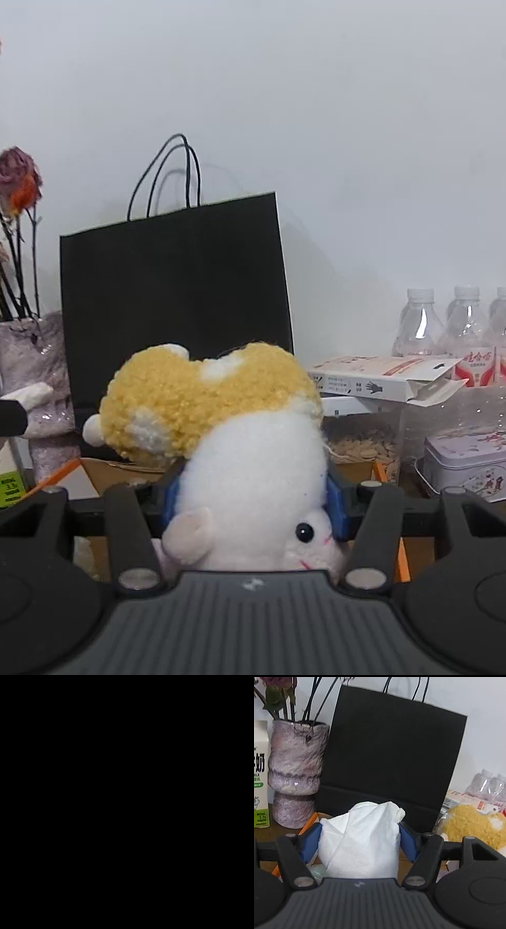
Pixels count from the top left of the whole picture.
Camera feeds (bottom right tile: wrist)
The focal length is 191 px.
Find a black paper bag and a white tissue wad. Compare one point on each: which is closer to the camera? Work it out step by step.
Black paper bag: pixel (392, 757), depth ≈ 35.7 cm
White tissue wad: pixel (361, 844), depth ≈ 11.5 cm
Depths: 11.5 < 35.7
Closer: white tissue wad
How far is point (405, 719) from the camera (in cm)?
33.7
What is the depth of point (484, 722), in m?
0.422
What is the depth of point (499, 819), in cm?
16.9
